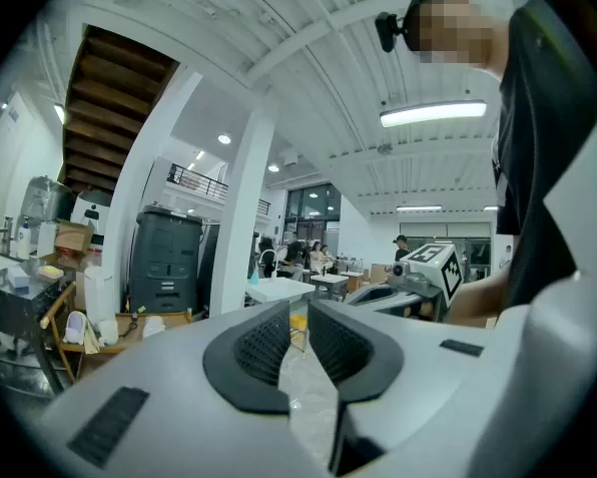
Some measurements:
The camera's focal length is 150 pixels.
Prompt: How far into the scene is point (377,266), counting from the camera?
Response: Its depth is about 491.5 cm.

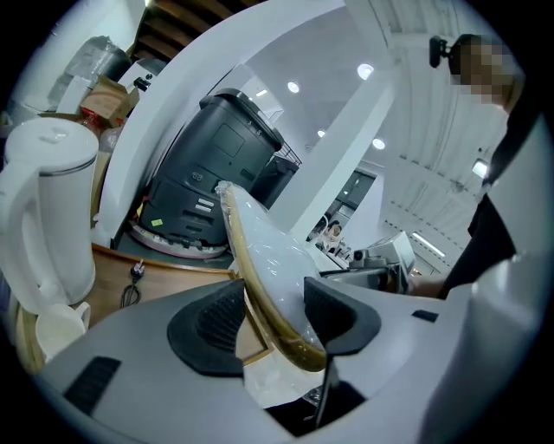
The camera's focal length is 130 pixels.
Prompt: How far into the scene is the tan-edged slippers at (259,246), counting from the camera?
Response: Its depth is about 10.9 cm.

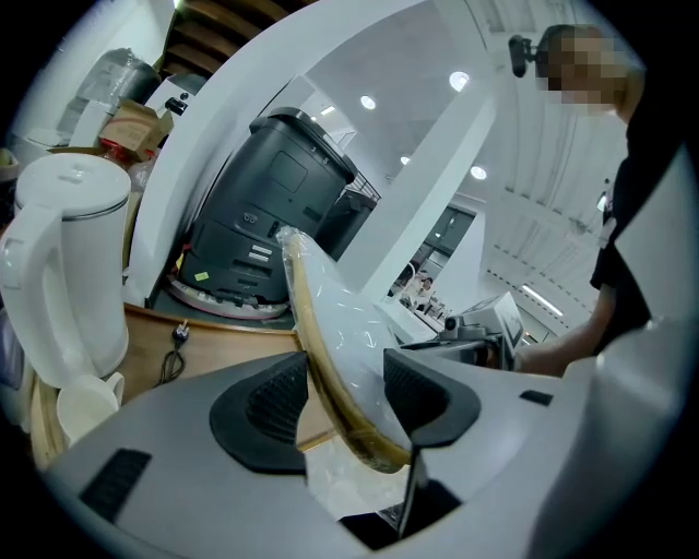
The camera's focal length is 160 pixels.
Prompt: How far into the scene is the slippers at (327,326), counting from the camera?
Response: Its depth is about 10.3 cm.

